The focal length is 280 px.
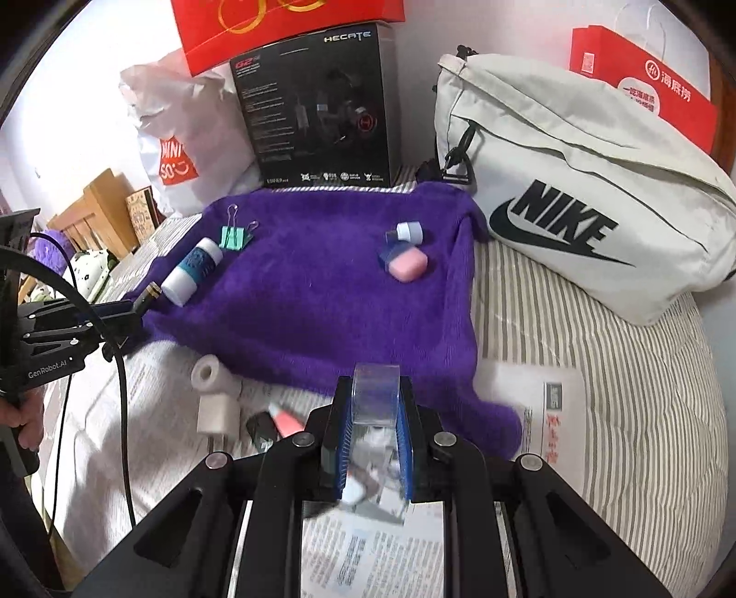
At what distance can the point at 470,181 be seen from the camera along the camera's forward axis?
238mm

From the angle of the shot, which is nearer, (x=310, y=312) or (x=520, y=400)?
(x=520, y=400)

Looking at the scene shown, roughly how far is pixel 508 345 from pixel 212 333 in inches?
8.95

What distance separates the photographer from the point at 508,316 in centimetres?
22.0

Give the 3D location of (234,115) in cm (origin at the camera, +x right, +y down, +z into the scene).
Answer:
(-20.8, -29.2, 30.6)

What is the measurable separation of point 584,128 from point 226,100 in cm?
46.4

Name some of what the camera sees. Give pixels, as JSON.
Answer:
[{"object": "striped bedspread", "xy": [621, 414]}, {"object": "clear tape roll", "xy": [375, 391]}]

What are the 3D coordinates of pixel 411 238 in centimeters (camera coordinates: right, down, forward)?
(3.4, -7.0, 26.3)

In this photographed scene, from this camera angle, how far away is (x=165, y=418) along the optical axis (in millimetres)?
184

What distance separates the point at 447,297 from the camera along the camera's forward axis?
0.695ft

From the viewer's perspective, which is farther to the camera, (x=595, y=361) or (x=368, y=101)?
(x=368, y=101)

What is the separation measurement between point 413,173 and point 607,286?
1.043ft

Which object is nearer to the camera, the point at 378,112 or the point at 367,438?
the point at 367,438

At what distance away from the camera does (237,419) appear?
0.18m

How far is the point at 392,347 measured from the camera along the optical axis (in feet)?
0.68

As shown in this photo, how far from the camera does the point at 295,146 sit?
34.0 cm

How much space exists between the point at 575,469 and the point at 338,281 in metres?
0.25

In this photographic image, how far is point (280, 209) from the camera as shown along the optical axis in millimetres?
323
